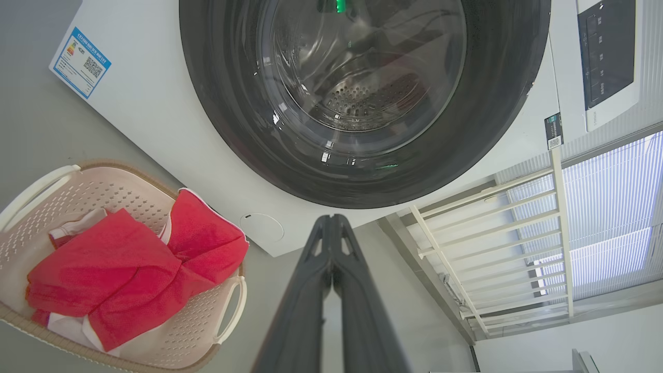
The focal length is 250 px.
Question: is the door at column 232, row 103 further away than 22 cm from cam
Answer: Yep

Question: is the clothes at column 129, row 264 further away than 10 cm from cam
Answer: Yep

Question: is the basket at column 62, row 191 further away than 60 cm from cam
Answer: Nope

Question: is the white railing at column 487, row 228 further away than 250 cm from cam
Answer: Nope

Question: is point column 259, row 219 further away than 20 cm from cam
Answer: Yep

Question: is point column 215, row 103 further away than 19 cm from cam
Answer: Yep

